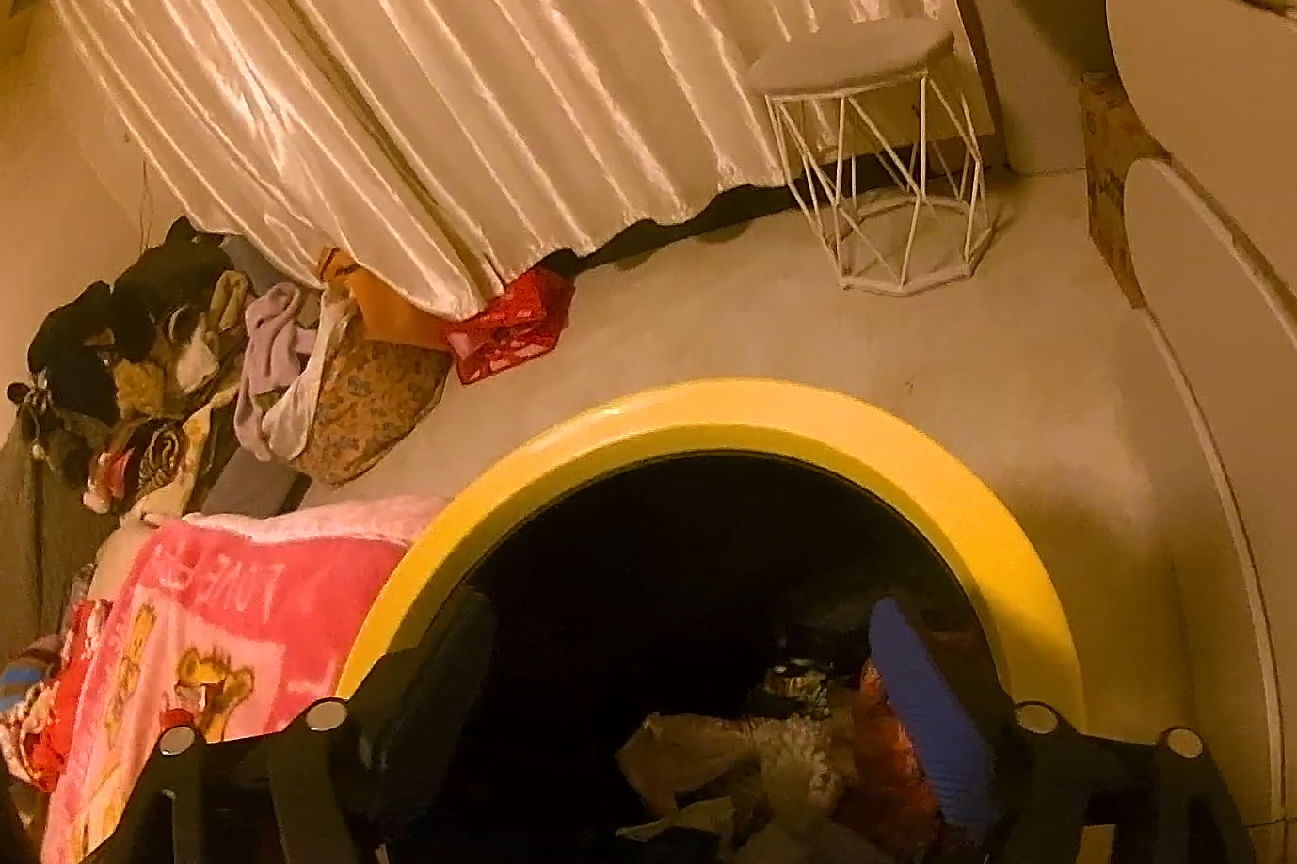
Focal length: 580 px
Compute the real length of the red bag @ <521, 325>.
0.38m

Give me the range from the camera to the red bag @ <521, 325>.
1.41m

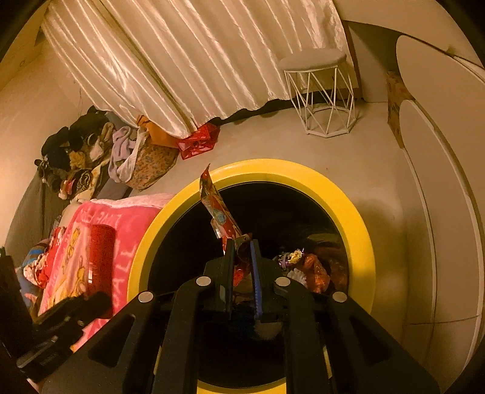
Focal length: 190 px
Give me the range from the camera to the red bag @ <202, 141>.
1.38m

